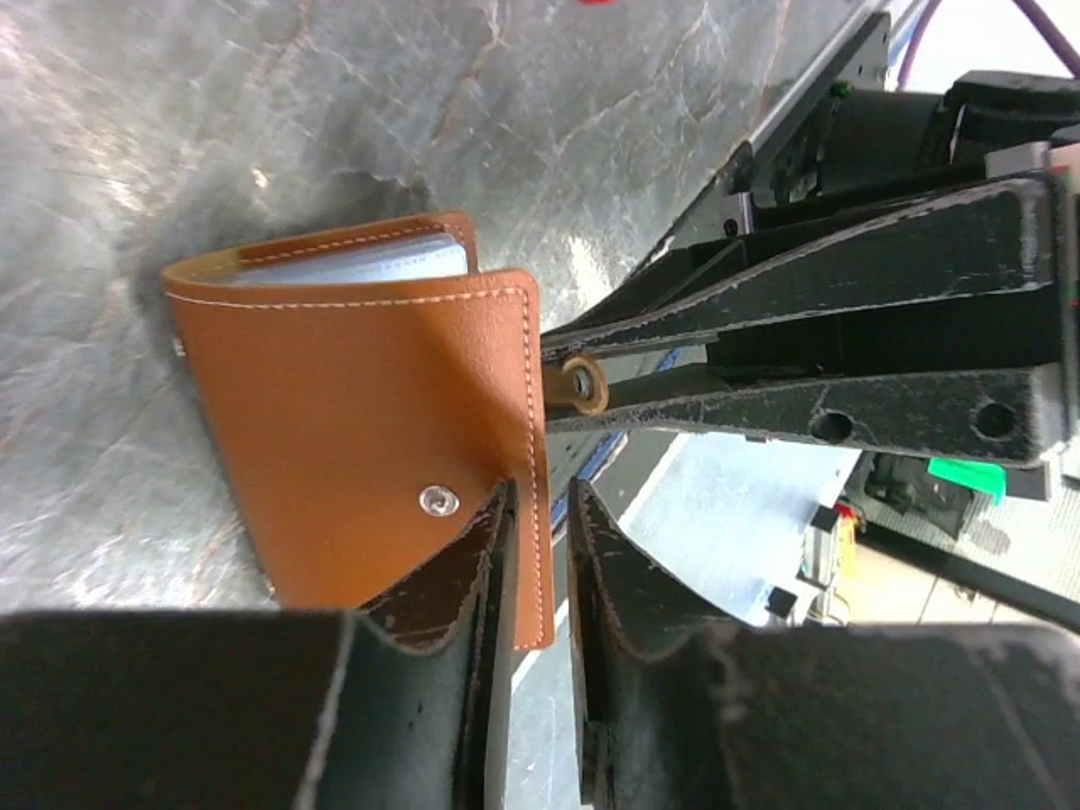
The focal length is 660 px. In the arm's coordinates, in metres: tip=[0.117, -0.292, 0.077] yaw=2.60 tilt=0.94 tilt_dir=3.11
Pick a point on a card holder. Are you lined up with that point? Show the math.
Card holder: pixel (358, 400)
Where the gripper would land if it went straight down: (536, 491)
Offset right in the image ≈ -0.023 m
Offset up in the image ≈ 0.023 m
Image right, in the arm's axes = (cos(yaw), sin(yaw)) = (cos(2.60), sin(2.60)) = (-0.857, 0.516)
Image up, in the arm's axes = (-sin(yaw), cos(yaw)) = (-0.516, -0.857)
Move = offset right * image right + offset up * image up = -0.023 * (-0.857, 0.516) + 0.023 * (-0.516, -0.857) = (0.008, -0.032) m
Target = tip + move = (0.117, -0.292) + (0.008, -0.032) = (0.125, -0.324) m
Length of the move = sqrt(0.008^2 + (-0.032)^2) = 0.033 m
Lined up (within 0.02 m)? 0.033 >= 0.02, so no
